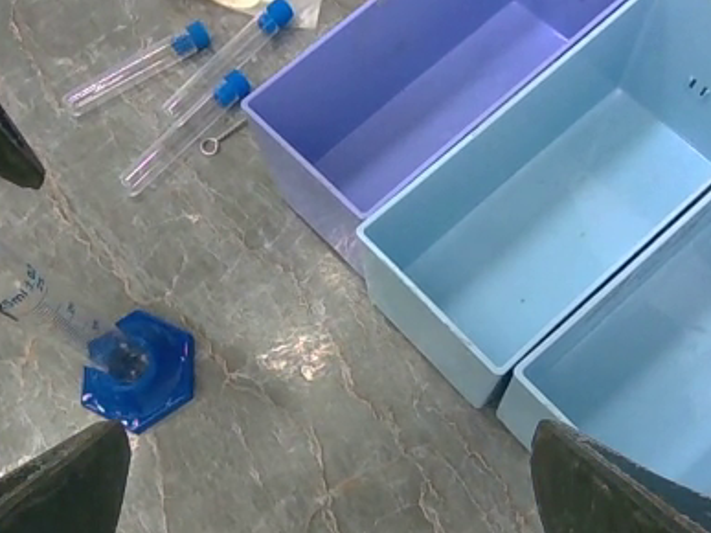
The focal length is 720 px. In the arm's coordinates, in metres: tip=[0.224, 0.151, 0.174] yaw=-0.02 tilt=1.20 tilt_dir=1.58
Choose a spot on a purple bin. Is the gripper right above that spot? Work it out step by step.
Purple bin: pixel (460, 43)
Spot straight below the gripper: (363, 524)
Error right in the image ≈ 0.053 m
Error up in the image ≈ 0.233 m
Image right, in the arm's axes = (cos(yaw), sin(yaw)) = (cos(-0.02), sin(-0.02)) = (1.000, -0.020)
Image up, in the arm's axes = (-sin(yaw), cos(yaw)) = (0.020, 1.000)
Move = error right × image right + error up × image up = 0.053 × (1.000, -0.020) + 0.233 × (0.020, 1.000) = (0.058, 0.232) m
New position = tip + move = (0.224, 0.151) + (0.058, 0.232) = (0.282, 0.383) m
Length of the move = √(0.058² + 0.232²) = 0.239 m
Lined up (within 0.02 m)? 0.239 ≥ 0.02, so no
